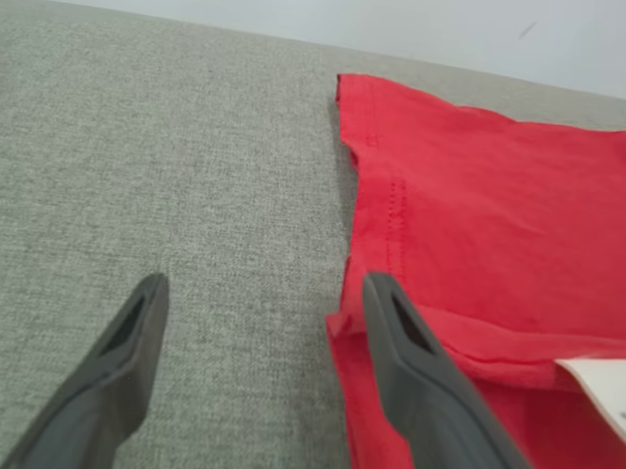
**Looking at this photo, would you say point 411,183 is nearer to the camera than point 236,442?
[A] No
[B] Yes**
A

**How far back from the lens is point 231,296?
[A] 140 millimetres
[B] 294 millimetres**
A

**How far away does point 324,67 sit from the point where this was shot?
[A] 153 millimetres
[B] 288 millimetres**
B

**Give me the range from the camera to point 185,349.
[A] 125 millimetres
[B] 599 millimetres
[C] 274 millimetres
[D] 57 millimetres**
A

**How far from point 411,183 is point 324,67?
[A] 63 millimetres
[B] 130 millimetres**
B

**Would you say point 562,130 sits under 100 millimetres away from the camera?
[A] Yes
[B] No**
B

